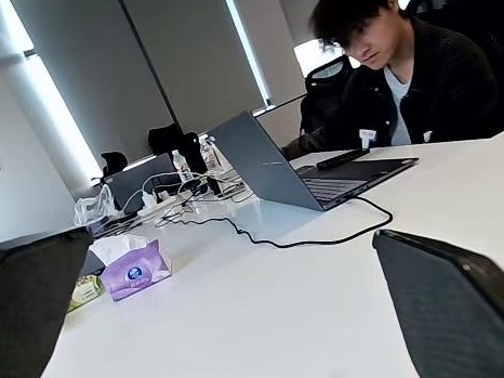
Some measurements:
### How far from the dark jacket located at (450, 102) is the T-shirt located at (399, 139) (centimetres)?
17.1 centimetres.

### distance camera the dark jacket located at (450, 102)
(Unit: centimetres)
90.9 centimetres.

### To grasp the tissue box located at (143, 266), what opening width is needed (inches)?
3.1 inches.

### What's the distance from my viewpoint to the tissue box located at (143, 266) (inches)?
26.0 inches.

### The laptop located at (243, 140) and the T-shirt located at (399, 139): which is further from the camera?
The T-shirt.

